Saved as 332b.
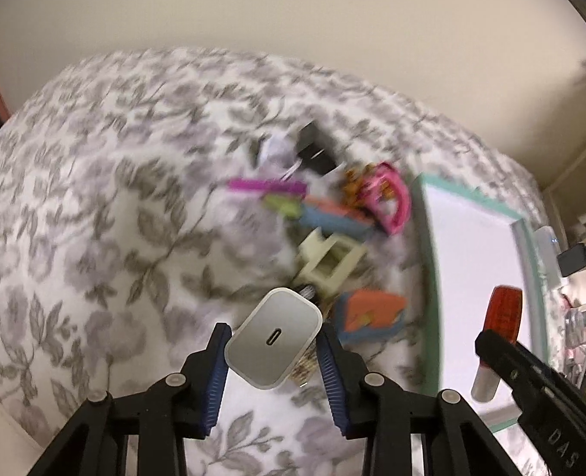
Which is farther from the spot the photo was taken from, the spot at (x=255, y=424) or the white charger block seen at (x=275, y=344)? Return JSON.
{"estimate": "spot at (x=255, y=424)"}

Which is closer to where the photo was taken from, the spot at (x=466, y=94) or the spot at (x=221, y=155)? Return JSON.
{"estimate": "spot at (x=221, y=155)"}

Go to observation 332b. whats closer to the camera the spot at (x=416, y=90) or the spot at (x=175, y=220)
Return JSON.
{"estimate": "spot at (x=175, y=220)"}

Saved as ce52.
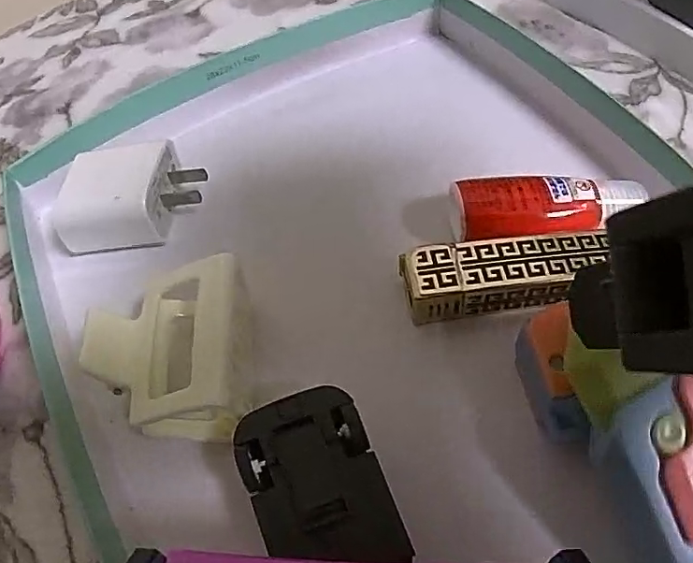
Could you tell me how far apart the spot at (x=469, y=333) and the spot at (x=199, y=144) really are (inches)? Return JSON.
{"estimate_in": 5.9}

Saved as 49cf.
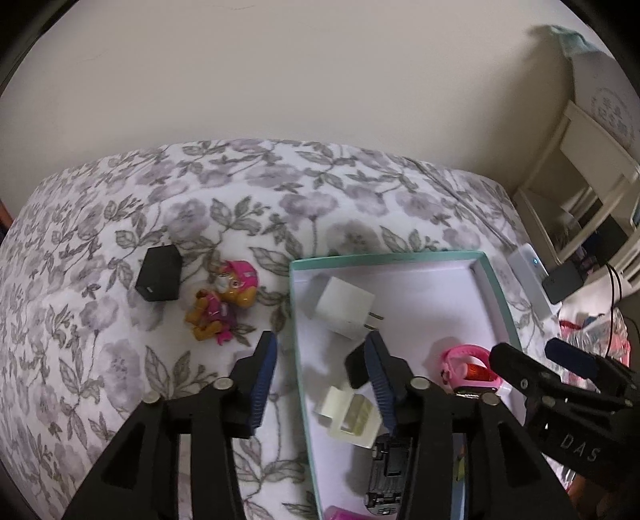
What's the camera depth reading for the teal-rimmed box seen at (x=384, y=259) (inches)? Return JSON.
{"estimate_in": 9.3}

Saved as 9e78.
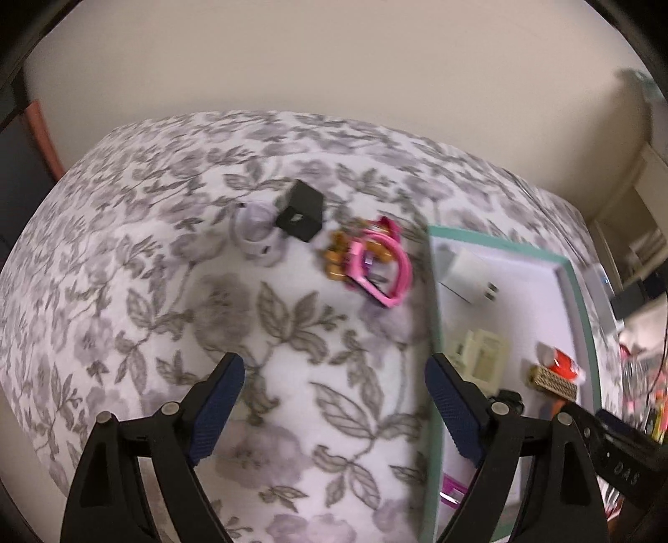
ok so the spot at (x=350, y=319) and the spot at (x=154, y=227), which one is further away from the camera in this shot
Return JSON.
{"estimate": "spot at (x=154, y=227)"}

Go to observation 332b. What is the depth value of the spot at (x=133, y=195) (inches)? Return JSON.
{"estimate_in": 9.8}

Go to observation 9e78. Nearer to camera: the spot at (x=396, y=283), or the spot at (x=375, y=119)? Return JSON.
{"estimate": "spot at (x=396, y=283)"}

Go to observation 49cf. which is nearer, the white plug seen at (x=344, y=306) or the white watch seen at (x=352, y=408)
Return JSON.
{"estimate": "white watch"}

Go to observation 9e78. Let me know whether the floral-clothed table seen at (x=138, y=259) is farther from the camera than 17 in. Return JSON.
{"estimate": false}

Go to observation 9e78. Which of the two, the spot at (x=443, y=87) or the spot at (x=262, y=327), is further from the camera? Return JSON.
{"estimate": "spot at (x=443, y=87)"}

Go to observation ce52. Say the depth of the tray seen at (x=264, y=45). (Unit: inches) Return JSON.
{"estimate_in": 10.0}

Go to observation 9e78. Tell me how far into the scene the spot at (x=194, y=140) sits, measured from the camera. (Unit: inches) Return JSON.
{"estimate_in": 13.9}

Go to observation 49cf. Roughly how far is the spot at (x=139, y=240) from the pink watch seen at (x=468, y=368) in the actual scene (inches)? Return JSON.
{"estimate_in": 15.5}

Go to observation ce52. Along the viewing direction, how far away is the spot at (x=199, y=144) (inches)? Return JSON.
{"estimate_in": 9.9}

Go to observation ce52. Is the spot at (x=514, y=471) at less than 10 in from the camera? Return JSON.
{"estimate": true}

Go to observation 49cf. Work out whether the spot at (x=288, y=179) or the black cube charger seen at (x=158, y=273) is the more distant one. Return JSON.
{"estimate": "spot at (x=288, y=179)"}

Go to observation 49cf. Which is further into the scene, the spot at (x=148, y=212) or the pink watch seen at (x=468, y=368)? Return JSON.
{"estimate": "spot at (x=148, y=212)"}

